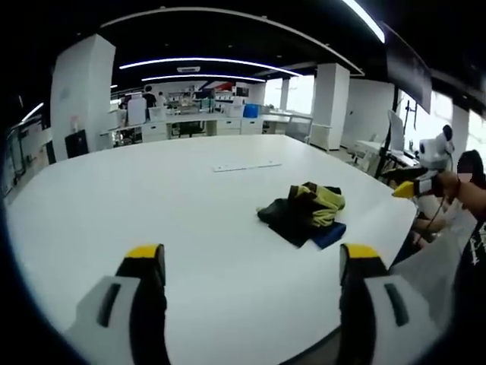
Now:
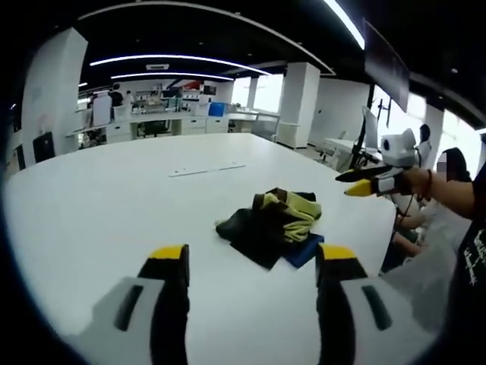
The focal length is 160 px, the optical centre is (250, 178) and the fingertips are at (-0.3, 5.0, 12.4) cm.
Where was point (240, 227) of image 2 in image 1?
[277, 213]
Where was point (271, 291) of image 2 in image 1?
[299, 265]
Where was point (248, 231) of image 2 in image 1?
[284, 216]
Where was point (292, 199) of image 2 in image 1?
[321, 191]
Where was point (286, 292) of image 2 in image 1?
[311, 267]
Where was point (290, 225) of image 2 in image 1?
[318, 212]
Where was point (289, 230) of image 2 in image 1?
[317, 216]
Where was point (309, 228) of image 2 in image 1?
[334, 216]
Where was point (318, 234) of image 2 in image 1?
[341, 223]
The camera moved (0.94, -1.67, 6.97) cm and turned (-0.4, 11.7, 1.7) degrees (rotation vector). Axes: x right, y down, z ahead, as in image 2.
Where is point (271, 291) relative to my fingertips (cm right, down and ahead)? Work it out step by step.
Match in image 1: (299, 265)
Lens distortion: too large to triangulate
Depth ~ 19.8 cm
Right of the camera ~ 3.2 cm
Down from the camera ~ 17.2 cm
From the fingertips = (right, down, depth) - fingertips = (3.2, 17.2, 19.8) - (-0.3, 5.0, 12.4) = (3.5, 12.2, 7.4) cm
Between the fingers? no
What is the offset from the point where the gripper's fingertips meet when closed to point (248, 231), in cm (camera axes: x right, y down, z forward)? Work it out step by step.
Match in image 1: (284, 216)
Lens distortion: small
Without the rotation = (284, 216) rotated by (0.4, -11.7, -1.7) degrees = (252, 213)
Parallax in y = 213 - 231 = -18 px
Pixels from centre = 213 - 178 = 35 px
Depth = (focal length * move down - pixels from centre * move ahead) / parallax = (160 * (-1.67) - 35 * 6.97) / (-18) = (-267.2 - 243.95) / (-18) = -511.15 / (-18) = 28.4 cm
Right of the camera ~ -0.3 cm
Down from the camera ~ 9.8 cm
From the fingertips = (right, down, depth) - fingertips = (-0.3, 9.8, 28.4) - (-0.3, 5.0, 12.4) = (0.0, 4.8, 16.0) cm
Between the fingers? no
